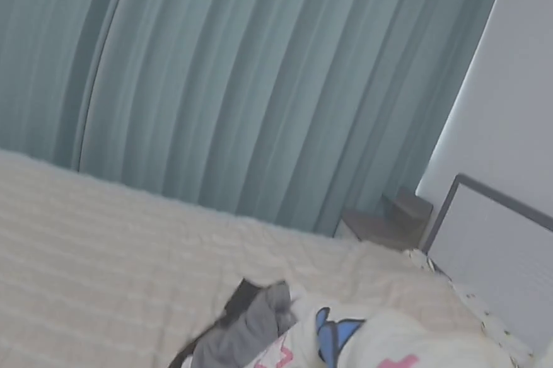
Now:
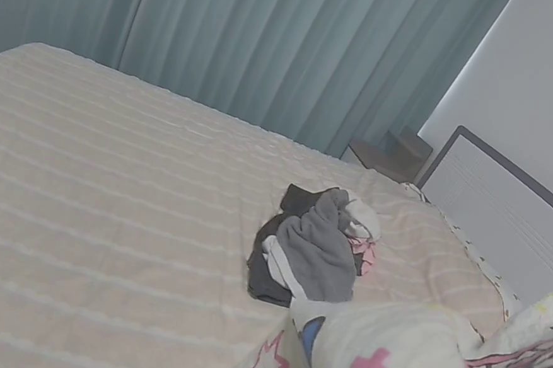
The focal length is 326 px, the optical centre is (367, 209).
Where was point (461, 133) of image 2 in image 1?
[461, 182]
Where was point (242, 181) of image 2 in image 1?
[180, 282]
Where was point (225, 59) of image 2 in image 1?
[186, 144]
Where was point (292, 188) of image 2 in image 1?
[244, 284]
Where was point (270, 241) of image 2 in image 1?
[186, 364]
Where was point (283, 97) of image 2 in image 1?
[256, 175]
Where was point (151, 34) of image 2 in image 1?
[107, 128]
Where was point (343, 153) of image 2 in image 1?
[336, 227]
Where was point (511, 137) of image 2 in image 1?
[517, 174]
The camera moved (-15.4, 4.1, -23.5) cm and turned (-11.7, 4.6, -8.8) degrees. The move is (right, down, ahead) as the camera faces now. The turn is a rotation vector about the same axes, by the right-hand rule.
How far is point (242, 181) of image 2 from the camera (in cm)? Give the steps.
Match in image 1: (180, 282)
Lens distortion: too large to triangulate
Estimated depth: about 93.2 cm
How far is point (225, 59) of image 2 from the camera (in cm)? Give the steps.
Match in image 1: (186, 144)
Lens distortion: too large to triangulate
Estimated depth: about 139.7 cm
